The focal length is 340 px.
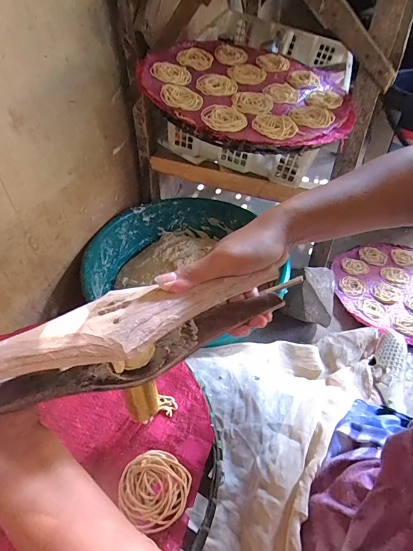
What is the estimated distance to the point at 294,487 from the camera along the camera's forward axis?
0.38m

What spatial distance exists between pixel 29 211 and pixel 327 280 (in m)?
0.61

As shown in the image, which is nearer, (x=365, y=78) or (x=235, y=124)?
(x=235, y=124)

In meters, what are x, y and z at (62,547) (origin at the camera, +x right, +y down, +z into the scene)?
(-0.095, 0.180, 0.225)

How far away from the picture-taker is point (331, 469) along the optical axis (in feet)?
1.24

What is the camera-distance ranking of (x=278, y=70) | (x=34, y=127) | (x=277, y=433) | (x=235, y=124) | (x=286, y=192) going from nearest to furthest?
(x=277, y=433), (x=235, y=124), (x=34, y=127), (x=278, y=70), (x=286, y=192)

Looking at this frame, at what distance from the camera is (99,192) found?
2.448ft

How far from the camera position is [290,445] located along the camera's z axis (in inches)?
16.08

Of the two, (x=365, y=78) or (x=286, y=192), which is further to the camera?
(x=286, y=192)

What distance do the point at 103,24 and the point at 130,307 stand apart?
2.010ft

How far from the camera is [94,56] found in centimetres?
62.6

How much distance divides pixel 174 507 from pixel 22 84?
59.7cm

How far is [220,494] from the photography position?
1.361ft

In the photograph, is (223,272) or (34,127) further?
(34,127)

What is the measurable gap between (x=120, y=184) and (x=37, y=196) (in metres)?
0.25

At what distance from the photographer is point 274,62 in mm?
636

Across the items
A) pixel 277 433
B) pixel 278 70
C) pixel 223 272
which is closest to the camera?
pixel 223 272

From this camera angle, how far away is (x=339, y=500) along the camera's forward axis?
0.34 m

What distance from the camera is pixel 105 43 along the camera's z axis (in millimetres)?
640

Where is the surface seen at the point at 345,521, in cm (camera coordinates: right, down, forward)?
(13.3, 23.4, 32.4)

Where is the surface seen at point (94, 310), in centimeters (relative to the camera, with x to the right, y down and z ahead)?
(-9.0, 2.8, 27.4)

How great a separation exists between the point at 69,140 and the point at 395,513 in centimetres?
70.3

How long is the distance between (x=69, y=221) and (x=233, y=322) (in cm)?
47.9
